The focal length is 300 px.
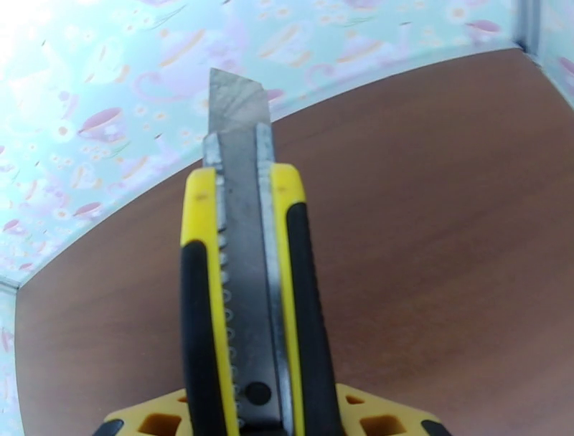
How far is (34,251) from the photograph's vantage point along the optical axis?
0.482 metres

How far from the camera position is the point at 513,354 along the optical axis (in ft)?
0.476

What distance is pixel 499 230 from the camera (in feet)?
0.583

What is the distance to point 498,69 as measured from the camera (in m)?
0.211

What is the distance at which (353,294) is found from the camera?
0.701 ft

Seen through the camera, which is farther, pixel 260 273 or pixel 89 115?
pixel 89 115

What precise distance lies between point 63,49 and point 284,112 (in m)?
0.268

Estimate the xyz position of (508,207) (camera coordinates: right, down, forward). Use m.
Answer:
(0.179, -0.025, 0.178)

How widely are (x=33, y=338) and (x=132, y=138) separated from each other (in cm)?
45.9

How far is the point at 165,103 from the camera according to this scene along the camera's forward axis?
0.297 m

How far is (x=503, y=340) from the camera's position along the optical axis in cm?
15.3

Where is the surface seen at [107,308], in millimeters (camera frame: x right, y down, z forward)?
(-212, 86, 325)

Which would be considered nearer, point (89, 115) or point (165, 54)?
point (165, 54)

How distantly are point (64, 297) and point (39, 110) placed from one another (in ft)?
0.963

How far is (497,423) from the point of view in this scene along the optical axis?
5.17 inches

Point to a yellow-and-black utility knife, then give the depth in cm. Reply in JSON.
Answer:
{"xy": [247, 302], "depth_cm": 6.7}

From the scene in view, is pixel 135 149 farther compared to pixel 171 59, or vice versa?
pixel 135 149

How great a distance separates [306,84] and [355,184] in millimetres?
152
